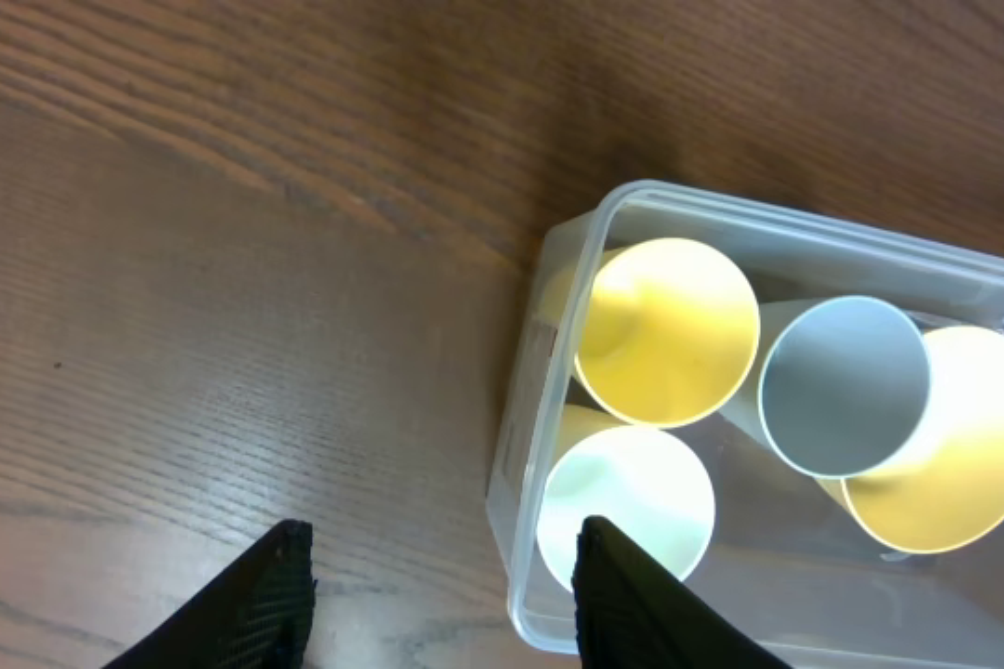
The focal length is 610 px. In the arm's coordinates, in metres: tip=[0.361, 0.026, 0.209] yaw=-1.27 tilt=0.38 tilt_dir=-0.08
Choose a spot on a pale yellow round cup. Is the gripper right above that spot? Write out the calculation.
Pale yellow round cup: at (928, 510)
Where the gripper would land: (366, 357)
Offset right in the picture ≈ 0.291 m
Offset up in the picture ≈ -0.078 m
Picture right, in the arm's axes = (cos(yaw), sin(yaw)) = (cos(-1.27), sin(-1.27)) = (0.296, -0.955)
Picture up, in the arm's axes = (-sin(yaw), cos(yaw)) = (0.955, 0.296)
Move = offset right × picture right + offset up × picture up = 0.291 × (0.296, -0.955) + (-0.078) × (0.955, 0.296) = (0.012, -0.301) m
New position = tip + move = (0.361, 0.026) + (0.012, -0.301) = (0.373, -0.275) m
Distance to move = √(0.012² + (-0.301)²) = 0.301 m
Lined up (within 0.02 m)? 0.301 ≥ 0.02, so no
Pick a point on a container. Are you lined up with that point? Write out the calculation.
Container: at (845, 603)
Where the gripper would land: (366, 357)
Offset right in the picture ≈ 0.292 m
Offset up in the picture ≈ -0.156 m
Picture right, in the arm's axes = (cos(yaw), sin(yaw)) = (cos(-1.27), sin(-1.27)) = (0.296, -0.955)
Picture up, in the arm's axes = (-sin(yaw), cos(yaw)) = (0.955, 0.296)
Move = offset right × picture right + offset up × picture up = 0.292 × (0.296, -0.955) + (-0.156) × (0.955, 0.296) = (-0.063, -0.325) m
New position = tip + move = (0.361, 0.026) + (-0.063, -0.325) = (0.298, -0.299) m
Distance to move = √((-0.063)² + (-0.325)²) = 0.331 m
Lined up (within 0.02 m)? 0.331 ≥ 0.02, so no
